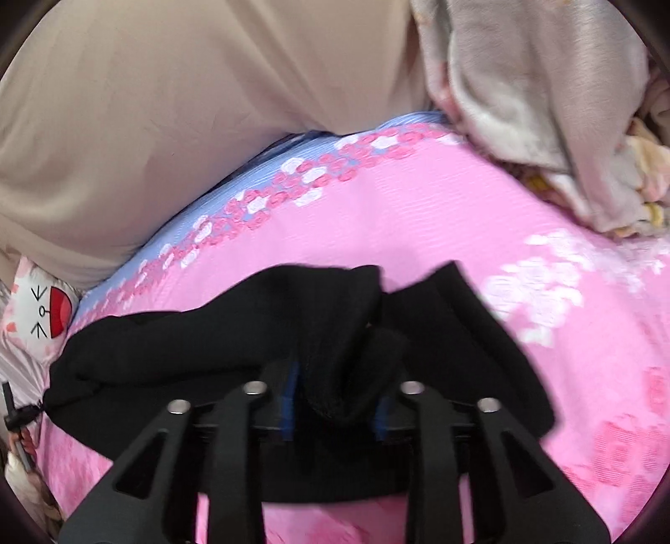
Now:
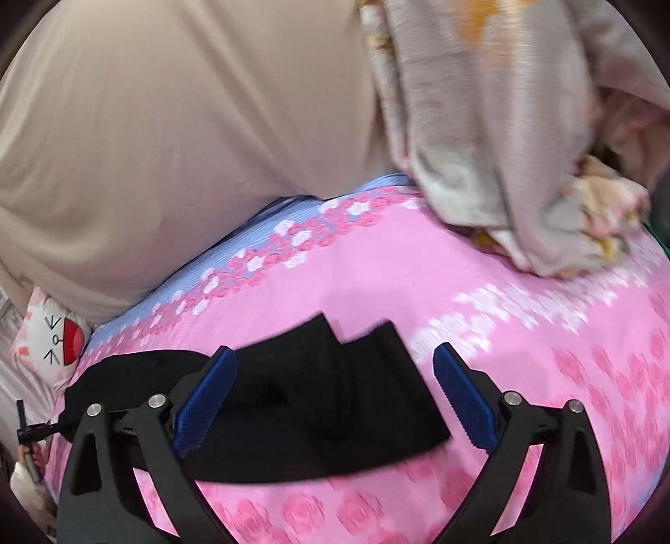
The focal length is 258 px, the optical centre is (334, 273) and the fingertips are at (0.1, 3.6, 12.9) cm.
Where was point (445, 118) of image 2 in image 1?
[499, 44]
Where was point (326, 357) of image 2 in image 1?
[365, 309]
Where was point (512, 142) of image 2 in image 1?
[579, 75]
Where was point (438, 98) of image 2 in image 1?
[491, 21]
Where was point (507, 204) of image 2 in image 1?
[566, 146]
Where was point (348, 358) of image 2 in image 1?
[395, 310]
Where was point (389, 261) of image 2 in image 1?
[433, 195]
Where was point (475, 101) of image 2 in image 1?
[530, 33]
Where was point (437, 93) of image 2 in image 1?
[490, 16]
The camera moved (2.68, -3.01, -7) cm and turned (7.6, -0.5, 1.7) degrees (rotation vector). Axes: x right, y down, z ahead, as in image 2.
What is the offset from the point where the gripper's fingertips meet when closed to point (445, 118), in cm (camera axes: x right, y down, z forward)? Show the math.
In image 1: (499, 44)
Lens distortion: too large to triangulate
Estimated depth ≈ 22.0 cm
Right of the camera ≈ 11.9 cm
Down from the camera ≈ -16.6 cm
Offset = (right, down, depth) - fingertips = (11.9, -16.6, 22.0) - (0.1, 3.6, 12.9) = (11.8, -20.2, 9.1) cm
If I closed now, would that point be between the fingertips? no
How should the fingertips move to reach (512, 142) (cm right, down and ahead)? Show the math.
In image 1: (579, 75)
Lens distortion: too large to triangulate
Estimated depth ≈ 16.6 cm
Right of the camera ≈ 15.9 cm
Down from the camera ≈ -11.7 cm
Offset = (right, down, depth) - fingertips = (15.9, -11.7, 16.6) - (0.1, 3.6, 12.9) = (15.8, -15.3, 3.7) cm
If I closed now, would that point be between the fingertips? no
